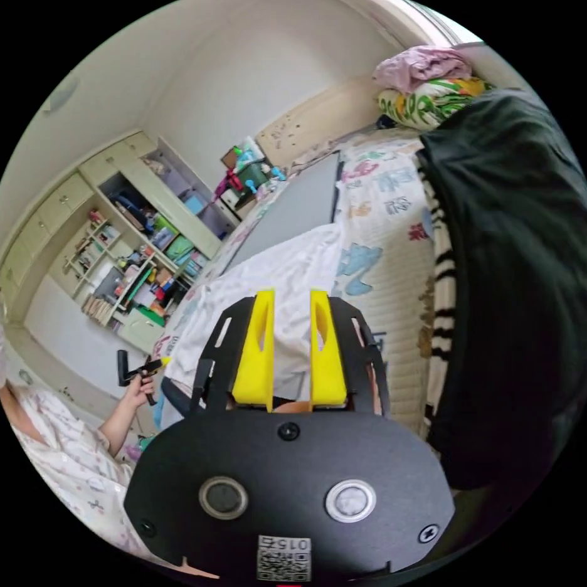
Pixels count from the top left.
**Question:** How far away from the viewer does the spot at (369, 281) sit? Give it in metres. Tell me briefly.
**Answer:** About 0.36 m.

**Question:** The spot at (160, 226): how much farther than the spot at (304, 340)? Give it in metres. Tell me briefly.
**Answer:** 2.59 m behind.

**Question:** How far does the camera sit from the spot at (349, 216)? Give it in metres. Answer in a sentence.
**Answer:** I'd say 0.56 m.

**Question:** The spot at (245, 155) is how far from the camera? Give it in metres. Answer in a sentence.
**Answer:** The camera is 2.41 m from the spot at (245, 155).

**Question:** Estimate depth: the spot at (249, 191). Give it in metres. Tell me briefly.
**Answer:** 2.77 m from the camera.

